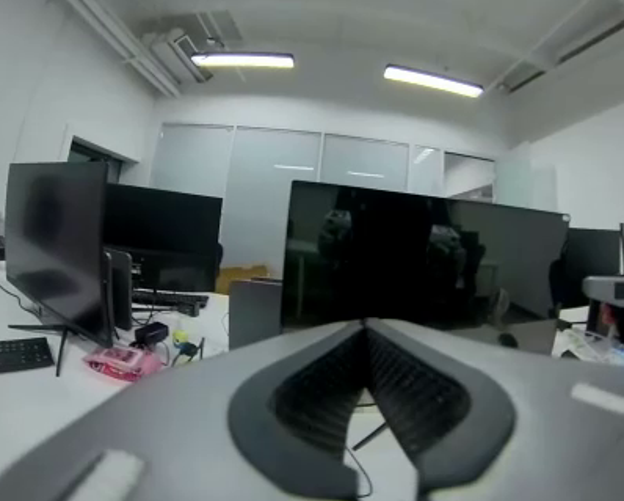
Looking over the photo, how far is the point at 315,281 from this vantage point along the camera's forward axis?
1.312ft

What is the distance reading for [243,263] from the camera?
2.937 metres

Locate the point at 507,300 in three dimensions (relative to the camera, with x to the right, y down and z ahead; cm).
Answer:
(37.8, 11.6, 37.6)

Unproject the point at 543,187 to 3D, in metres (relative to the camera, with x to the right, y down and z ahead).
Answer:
(2.642, -0.627, 1.873)

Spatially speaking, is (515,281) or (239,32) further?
(239,32)

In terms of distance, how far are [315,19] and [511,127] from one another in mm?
3239

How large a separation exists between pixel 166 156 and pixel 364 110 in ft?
8.971

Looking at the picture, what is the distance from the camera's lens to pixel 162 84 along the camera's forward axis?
245.4cm

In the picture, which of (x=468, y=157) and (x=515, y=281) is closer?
(x=515, y=281)

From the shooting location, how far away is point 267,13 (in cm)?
200.8

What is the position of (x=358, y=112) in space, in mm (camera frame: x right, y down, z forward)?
(559, -1777, 2672)

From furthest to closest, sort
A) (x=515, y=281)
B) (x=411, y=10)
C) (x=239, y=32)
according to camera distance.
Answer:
(x=239, y=32), (x=411, y=10), (x=515, y=281)

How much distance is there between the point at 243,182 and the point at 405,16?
2.650 meters

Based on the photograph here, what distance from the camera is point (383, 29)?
1982 millimetres

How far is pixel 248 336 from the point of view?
0.580 m

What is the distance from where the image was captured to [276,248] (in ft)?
9.509

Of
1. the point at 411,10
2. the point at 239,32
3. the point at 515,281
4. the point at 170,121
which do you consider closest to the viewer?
the point at 515,281

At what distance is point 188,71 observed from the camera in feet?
8.222

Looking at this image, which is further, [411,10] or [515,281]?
[411,10]

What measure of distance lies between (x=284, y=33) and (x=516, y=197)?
367.9 centimetres

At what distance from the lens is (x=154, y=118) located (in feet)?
9.337

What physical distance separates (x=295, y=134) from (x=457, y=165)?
2228mm

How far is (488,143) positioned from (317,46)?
2.852 meters
